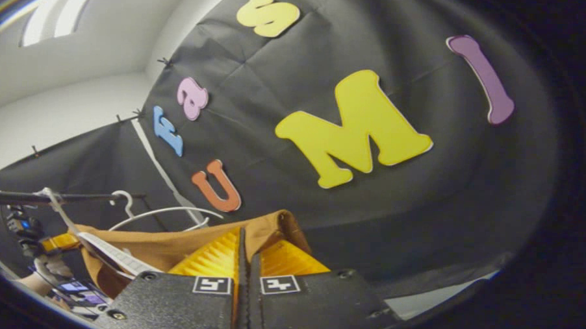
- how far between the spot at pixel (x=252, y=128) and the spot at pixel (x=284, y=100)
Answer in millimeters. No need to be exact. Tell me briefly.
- Estimated: 173 mm.
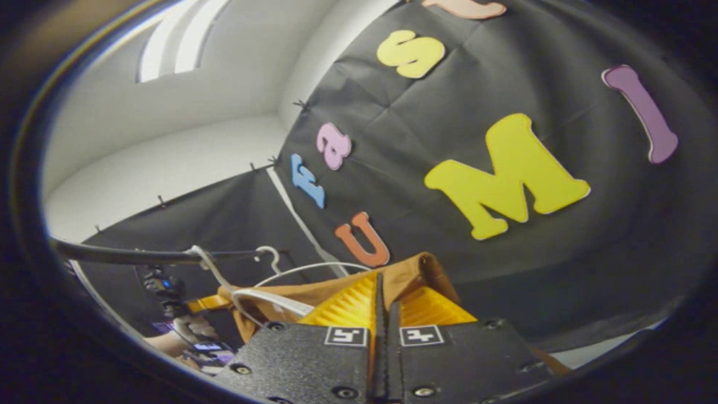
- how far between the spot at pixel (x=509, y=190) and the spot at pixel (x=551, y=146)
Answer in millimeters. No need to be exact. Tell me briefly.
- Estimated: 173 mm.
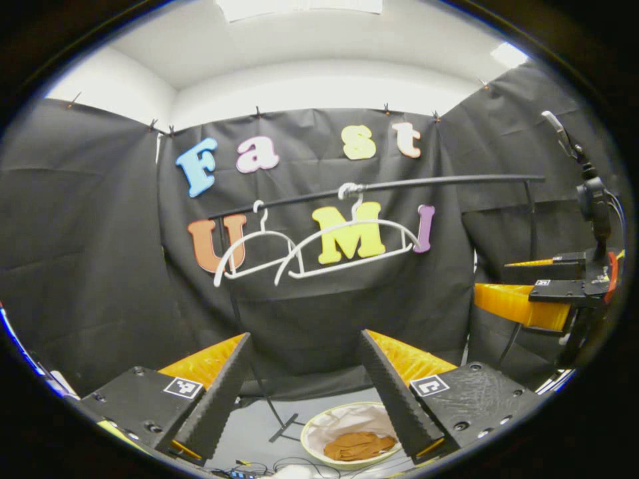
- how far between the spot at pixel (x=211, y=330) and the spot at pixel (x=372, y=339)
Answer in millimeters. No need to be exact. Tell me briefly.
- Estimated: 1072 mm.
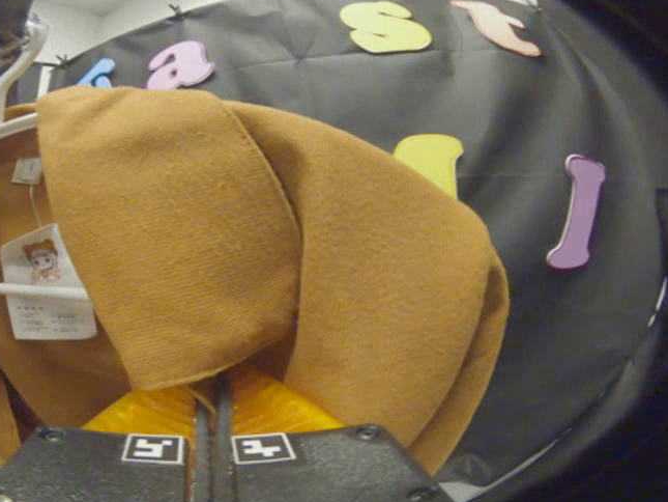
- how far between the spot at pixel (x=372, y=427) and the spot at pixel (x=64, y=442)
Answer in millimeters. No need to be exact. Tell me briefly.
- Estimated: 87 mm.
